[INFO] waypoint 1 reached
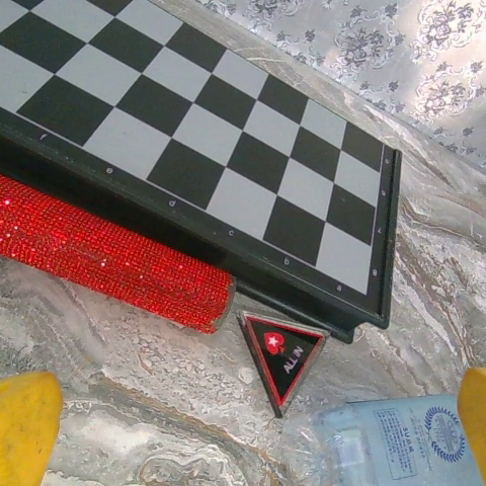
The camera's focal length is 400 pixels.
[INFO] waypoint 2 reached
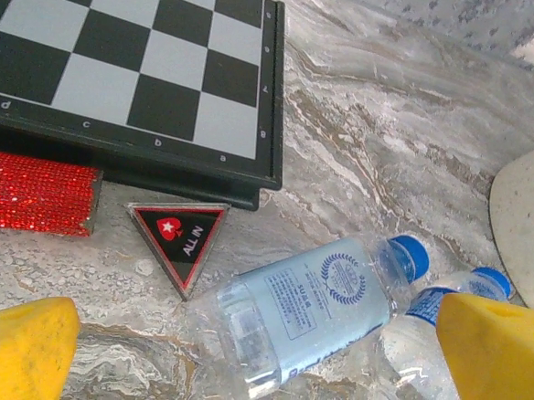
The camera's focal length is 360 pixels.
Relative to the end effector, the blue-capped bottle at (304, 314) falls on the right.
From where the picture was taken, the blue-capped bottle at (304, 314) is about 18.0 centimeters away.
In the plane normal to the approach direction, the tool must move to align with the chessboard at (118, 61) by 8.5 centimeters to the left and 4.3 centimeters up.
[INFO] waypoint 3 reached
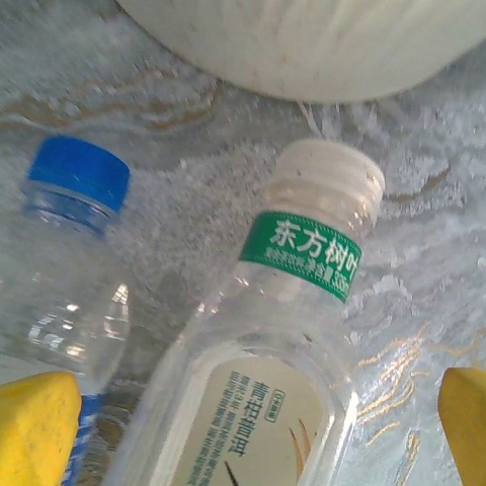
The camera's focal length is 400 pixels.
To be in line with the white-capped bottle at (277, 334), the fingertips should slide 0.6 centimeters to the right.
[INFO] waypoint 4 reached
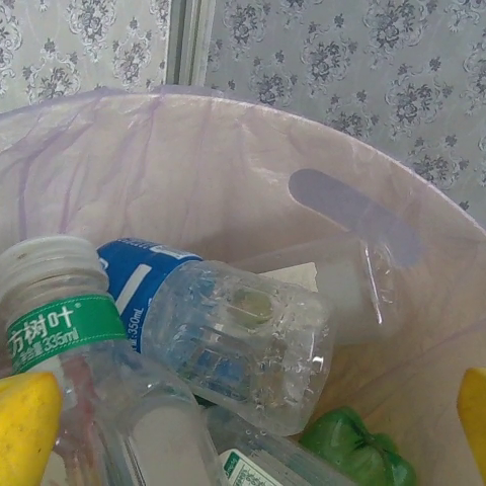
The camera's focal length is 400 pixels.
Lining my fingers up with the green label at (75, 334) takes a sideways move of 6.3 centimeters to the left.
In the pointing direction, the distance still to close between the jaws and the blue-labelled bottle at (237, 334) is 6.0 centimeters.
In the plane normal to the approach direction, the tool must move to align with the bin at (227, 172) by 1.7 centimeters to the left and 0.9 centimeters up.
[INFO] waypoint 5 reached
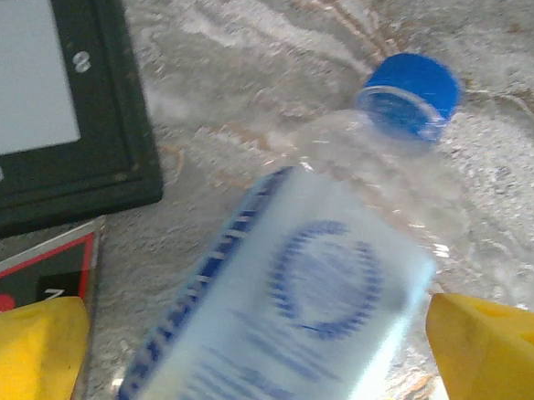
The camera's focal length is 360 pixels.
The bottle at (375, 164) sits 9.7 centimeters from the gripper's fingertips.
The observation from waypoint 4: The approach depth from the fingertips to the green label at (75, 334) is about 4.0 centimeters.
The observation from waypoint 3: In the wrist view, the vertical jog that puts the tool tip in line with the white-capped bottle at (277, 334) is 0.2 centimeters up.
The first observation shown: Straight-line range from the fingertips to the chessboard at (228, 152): 20.5 centimeters.
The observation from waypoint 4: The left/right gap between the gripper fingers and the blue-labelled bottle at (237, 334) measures 0.8 centimeters to the left.
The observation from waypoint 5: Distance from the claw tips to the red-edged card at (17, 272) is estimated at 8.1 centimeters.
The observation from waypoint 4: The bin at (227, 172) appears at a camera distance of 23.1 centimeters.
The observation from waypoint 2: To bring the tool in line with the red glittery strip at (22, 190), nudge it left.
